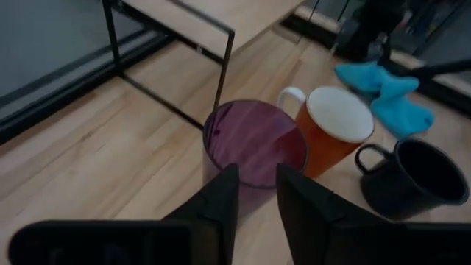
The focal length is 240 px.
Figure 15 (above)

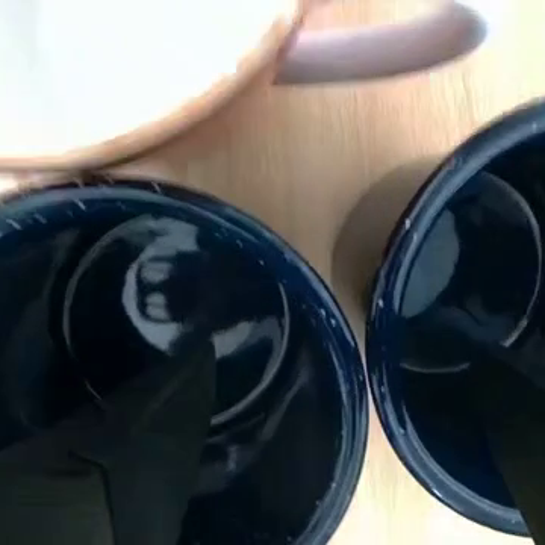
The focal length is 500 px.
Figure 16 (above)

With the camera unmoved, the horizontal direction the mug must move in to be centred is right.
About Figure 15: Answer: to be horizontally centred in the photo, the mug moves left.
